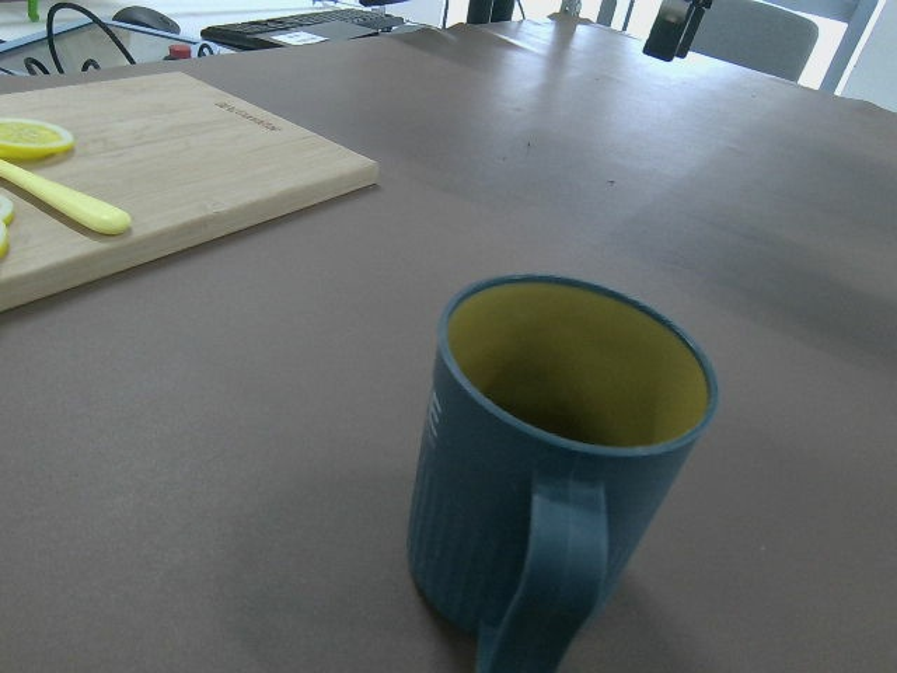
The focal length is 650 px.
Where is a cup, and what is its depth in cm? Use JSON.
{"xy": [575, 400], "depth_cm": 23.8}
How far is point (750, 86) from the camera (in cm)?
104.5
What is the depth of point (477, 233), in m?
0.455
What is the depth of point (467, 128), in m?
0.637
